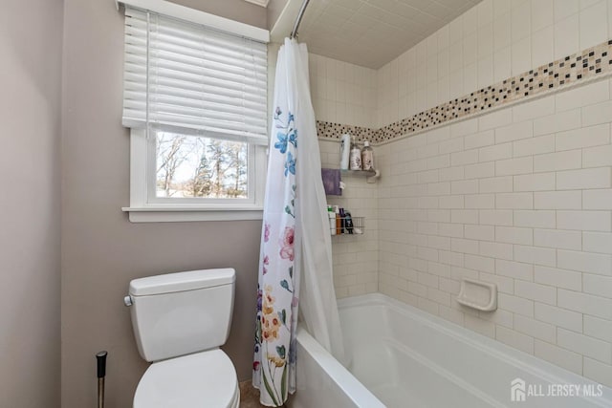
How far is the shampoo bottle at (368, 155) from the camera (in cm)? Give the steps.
Opposite edges: (366, 140), (368, 170)
Real span ~ 23.0 cm
Span in pixels = sqrt((368 - 366)**2 + (170 - 140)**2) = 30 px
Focal length ~ 250 px
Distance from the camera = focal length * real span / span in pixels = 250 * 23.0 / 30 = 191.7 cm
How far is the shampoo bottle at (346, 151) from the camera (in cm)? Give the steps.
Opposite edges: (346, 133), (343, 170)
Real span ~ 27.6 cm
Span in pixels = sqrt((346 - 343)**2 + (170 - 133)**2) = 37 px
Distance from the camera = focal length * real span / span in pixels = 250 * 27.6 / 37 = 186.5 cm
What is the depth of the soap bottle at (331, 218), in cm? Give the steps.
Opposite edges: (330, 205), (334, 235)
Real span ~ 20.4 cm
Span in pixels = sqrt((334 - 330)**2 + (235 - 205)**2) = 30 px
Distance from the camera = focal length * real span / span in pixels = 250 * 20.4 / 30 = 170.0 cm
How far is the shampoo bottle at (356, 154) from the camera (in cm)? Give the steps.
Opposite edges: (355, 141), (355, 170)
Real span ~ 21.4 cm
Span in pixels = 170 - 141 = 29 px
Distance from the camera = focal length * real span / span in pixels = 250 * 21.4 / 29 = 184.5 cm
